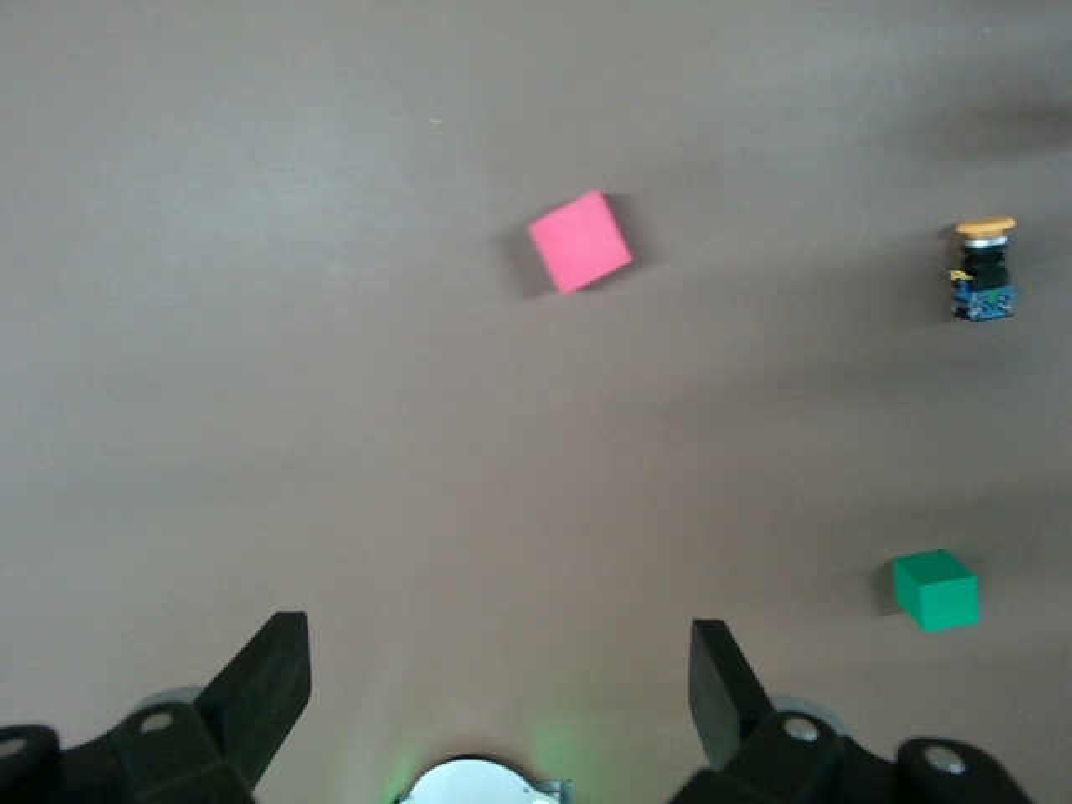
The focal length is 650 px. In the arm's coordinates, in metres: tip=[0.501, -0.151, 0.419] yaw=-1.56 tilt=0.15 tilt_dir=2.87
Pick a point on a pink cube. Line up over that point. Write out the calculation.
Pink cube: pixel (578, 238)
Going straight down, the gripper lands at: (549, 366)
Gap right in the image: about 0.026 m
Gap up in the image: about 0.109 m
Image right, in the arm's axes = (cos(yaw), sin(yaw)) = (cos(-1.56), sin(-1.56)) = (0.011, -1.000)
Image up, in the arm's axes = (-sin(yaw), cos(yaw)) = (1.000, 0.011)
Move = gap right * image right + gap up * image up = 0.026 * (0.011, -1.000) + 0.109 * (1.000, 0.011) = (0.109, -0.025) m
Goal = tip + move = (0.501, -0.151) + (0.109, -0.025) = (0.610, -0.176) m
Length of the move = sqrt(0.109^2 + (-0.025)^2) = 0.112 m
Lined up before moving (within 0.02 m)? 0.112 >= 0.02, so no
